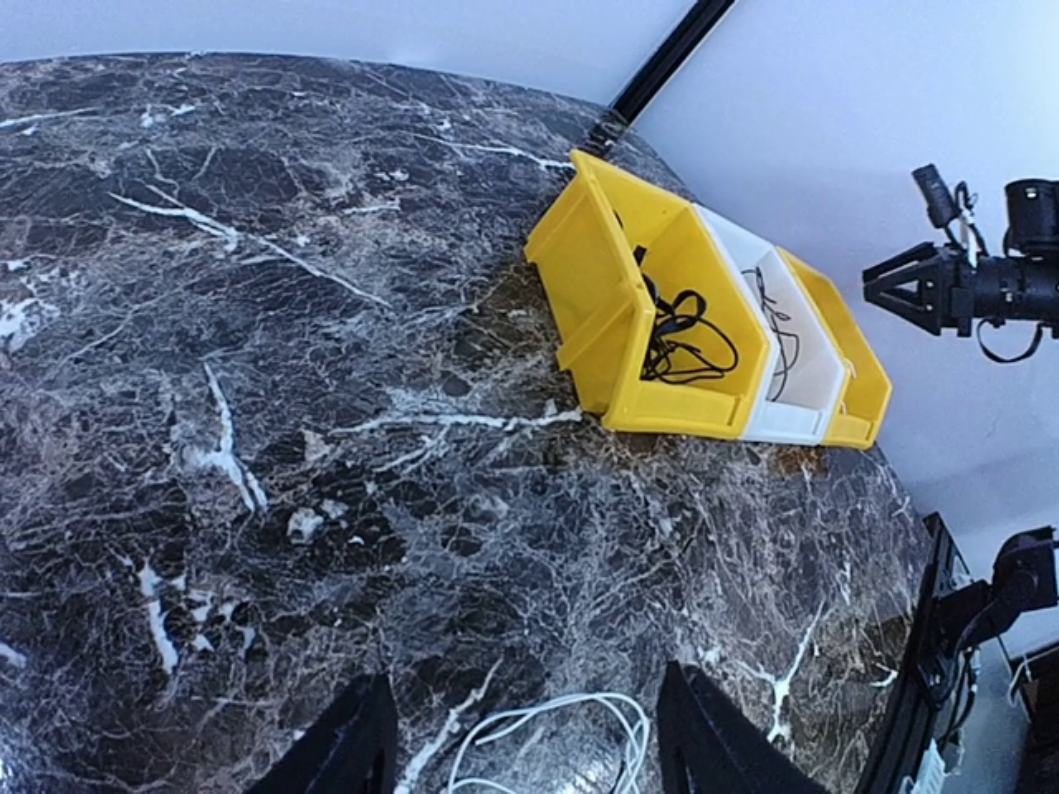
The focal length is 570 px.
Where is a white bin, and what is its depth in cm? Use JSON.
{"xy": [796, 417], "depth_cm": 38.9}
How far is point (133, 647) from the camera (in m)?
0.150
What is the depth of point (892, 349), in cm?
60.2
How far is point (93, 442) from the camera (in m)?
0.177
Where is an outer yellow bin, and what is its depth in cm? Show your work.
Pixel: (579, 247)
Edge pixels: (568, 187), (712, 436)
Apparent span = √((712 - 568)² + (436 - 187)²) = 288 px
True span ≈ 18.3 cm
Depth = focal length × true span / apparent span = 570 × 18.3 / 288 = 36.2 cm
